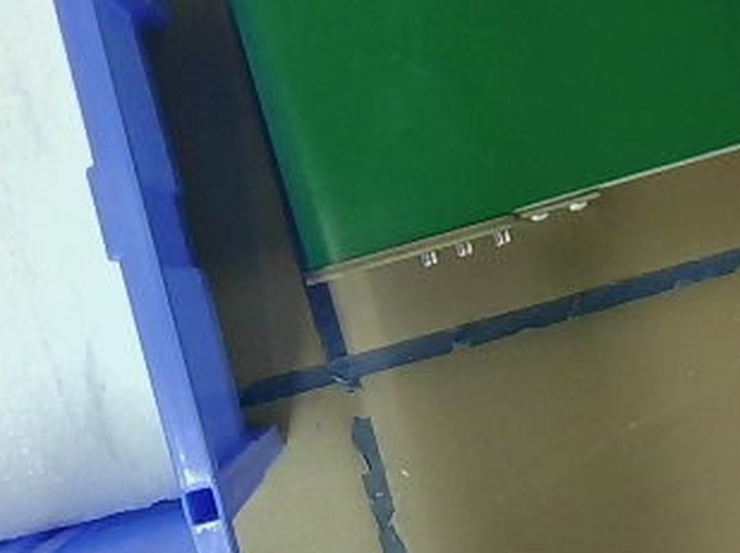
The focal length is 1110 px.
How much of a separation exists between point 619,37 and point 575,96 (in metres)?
0.03

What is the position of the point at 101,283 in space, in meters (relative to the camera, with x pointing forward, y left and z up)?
(0.459, 0.109, -0.003)

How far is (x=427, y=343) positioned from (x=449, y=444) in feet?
0.15

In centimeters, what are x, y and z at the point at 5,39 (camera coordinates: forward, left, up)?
(46.2, 14.7, 9.6)

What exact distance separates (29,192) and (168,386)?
14.9 centimetres

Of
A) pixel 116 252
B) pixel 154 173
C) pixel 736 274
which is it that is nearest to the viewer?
pixel 116 252

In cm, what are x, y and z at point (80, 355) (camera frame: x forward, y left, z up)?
(46.0, 11.8, -3.2)

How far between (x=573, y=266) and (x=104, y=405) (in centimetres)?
20.6

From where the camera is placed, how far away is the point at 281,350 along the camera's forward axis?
48.6 centimetres

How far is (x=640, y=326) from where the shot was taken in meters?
0.48

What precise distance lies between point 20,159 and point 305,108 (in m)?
0.13

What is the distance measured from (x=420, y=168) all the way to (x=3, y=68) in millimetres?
179

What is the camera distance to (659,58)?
0.41 metres

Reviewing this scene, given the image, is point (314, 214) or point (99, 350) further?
point (99, 350)

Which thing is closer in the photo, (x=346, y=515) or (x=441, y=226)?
(x=441, y=226)

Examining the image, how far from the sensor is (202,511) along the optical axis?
35.2cm

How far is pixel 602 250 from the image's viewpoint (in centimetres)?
47.9

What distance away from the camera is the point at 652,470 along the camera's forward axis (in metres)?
0.48

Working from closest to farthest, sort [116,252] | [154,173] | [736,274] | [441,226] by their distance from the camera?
1. [116,252]
2. [441,226]
3. [154,173]
4. [736,274]

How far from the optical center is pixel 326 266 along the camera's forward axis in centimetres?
41.9

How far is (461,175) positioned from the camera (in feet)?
1.35

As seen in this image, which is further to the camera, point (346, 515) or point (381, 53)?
point (346, 515)

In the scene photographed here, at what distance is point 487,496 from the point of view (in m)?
0.48
